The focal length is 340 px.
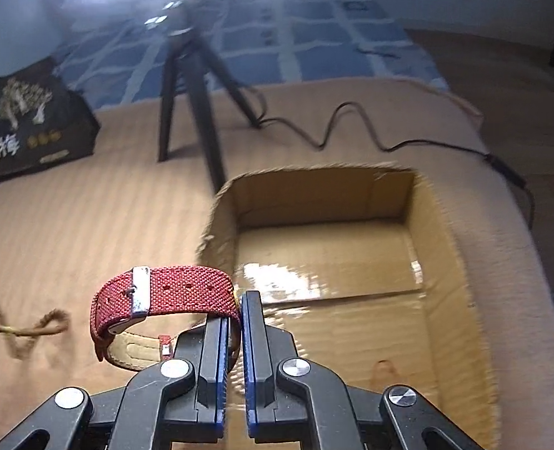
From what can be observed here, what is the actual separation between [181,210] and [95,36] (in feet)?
2.71

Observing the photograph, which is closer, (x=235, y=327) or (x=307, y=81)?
(x=235, y=327)

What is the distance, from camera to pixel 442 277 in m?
0.23

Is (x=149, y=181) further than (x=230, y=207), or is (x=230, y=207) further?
(x=149, y=181)

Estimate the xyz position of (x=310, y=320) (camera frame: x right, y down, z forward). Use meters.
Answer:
(0.027, 0.073, 0.257)

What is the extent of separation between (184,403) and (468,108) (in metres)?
0.52

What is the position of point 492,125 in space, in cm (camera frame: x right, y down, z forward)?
(69.1, -30.1, 89.2)

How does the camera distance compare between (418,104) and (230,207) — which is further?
(418,104)

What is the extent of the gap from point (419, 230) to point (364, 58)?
15.67 inches

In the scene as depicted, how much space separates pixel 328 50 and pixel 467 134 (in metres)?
0.30

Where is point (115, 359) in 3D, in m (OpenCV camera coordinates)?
(-0.061, 0.053, 0.115)

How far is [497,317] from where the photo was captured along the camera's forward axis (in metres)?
0.25

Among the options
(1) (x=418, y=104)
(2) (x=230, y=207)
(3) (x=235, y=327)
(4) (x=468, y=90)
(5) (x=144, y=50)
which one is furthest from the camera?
(4) (x=468, y=90)

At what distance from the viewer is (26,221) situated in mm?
351

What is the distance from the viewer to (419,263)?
26.9cm

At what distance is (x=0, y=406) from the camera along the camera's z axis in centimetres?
21.0

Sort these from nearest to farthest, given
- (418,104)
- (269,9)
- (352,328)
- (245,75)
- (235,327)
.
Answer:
(235,327) < (352,328) < (418,104) < (245,75) < (269,9)

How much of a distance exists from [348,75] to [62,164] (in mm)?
456

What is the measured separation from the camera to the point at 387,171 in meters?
0.27

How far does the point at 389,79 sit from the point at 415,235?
0.31 m

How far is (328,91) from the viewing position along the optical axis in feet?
1.48

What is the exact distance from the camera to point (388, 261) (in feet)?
0.92

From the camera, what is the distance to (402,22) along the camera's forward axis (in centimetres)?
133.0
